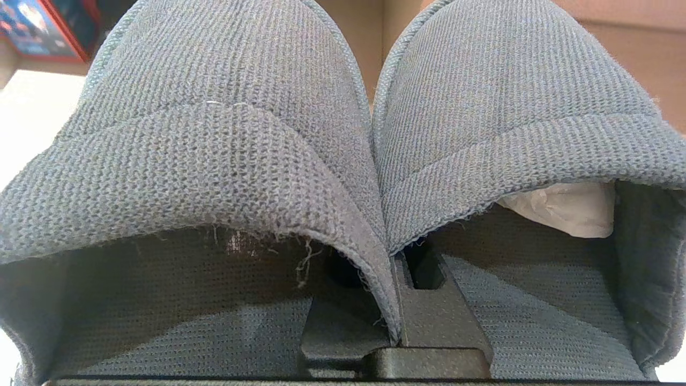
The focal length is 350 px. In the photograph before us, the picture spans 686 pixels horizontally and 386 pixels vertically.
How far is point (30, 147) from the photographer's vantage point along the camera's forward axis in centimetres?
72.5

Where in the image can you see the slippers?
[343, 134]
